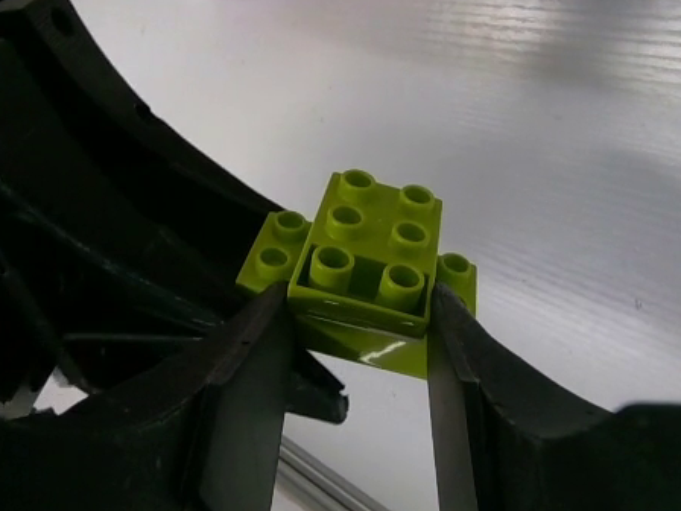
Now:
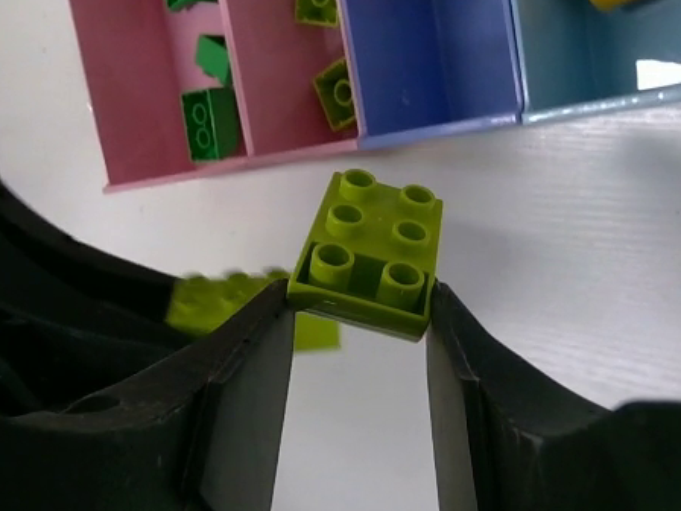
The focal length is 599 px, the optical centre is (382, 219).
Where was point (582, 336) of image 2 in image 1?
[640, 209]
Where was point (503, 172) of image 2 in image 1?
[583, 1]
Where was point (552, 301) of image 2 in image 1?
[612, 165]
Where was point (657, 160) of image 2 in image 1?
out of view
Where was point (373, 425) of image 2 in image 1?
hidden
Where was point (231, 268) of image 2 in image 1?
[238, 102]
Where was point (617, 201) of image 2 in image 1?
out of view
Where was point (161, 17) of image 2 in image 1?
out of view
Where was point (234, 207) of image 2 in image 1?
[249, 30]
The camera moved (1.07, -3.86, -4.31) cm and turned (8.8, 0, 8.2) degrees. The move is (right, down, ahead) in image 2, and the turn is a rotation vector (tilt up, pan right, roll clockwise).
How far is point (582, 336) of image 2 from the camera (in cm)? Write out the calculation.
Same point in image 1: (640, 209)
Lens distortion: small
With the camera's turn undone = (640, 209) rotated by (-8.8, 0, -8.2) degrees = (644, 264)
Shift in y = 264 − 336 = -72 px
Pixels from centre = 264 − 219 = 45 px
Depth = (focal length × move down − pixels from centre × move ahead) ÷ shift = (599 × (-3.86) − 45 × (-4.31)) ÷ (-72) = (-2312.14 − (-193.95)) ÷ (-72) = -2118.19 ÷ (-72) = 29.4 cm
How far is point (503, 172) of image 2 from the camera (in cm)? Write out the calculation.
Same point in image 1: (583, 1)
Lens distortion: small
With the camera's turn undone = (583, 1) rotated by (-8.8, 0, -8.2) degrees = (549, 75)
Shift in y = 75 − 172 = -97 px
Pixels from centre = 75 − 219 = -144 px
Depth = (focal length × move down − pixels from centre × move ahead) ÷ shift = (599 × (-3.86) − (-144) × (-4.31)) ÷ (-97) = (-2312.14 − 620.64) ÷ (-97) = -2932.78 ÷ (-97) = 30.2 cm
